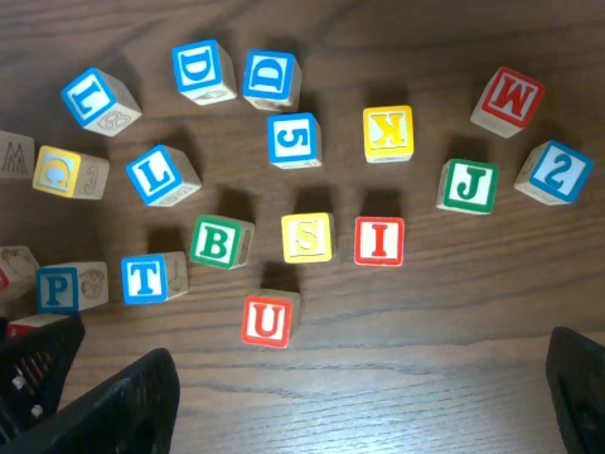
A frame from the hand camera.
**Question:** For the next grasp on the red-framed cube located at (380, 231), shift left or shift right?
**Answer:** right

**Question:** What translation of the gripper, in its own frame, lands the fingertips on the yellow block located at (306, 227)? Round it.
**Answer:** 3 centimetres to the left, 4 centimetres down and 16 centimetres forward

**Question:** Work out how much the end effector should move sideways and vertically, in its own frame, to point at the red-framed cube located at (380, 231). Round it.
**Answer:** 2 centimetres to the right and 4 centimetres down

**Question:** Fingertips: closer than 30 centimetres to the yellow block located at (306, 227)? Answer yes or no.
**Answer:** yes

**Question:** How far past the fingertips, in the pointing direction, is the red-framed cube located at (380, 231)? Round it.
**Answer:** 16 centimetres

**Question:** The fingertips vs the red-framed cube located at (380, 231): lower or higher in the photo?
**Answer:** lower

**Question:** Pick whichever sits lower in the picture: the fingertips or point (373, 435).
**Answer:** point (373, 435)

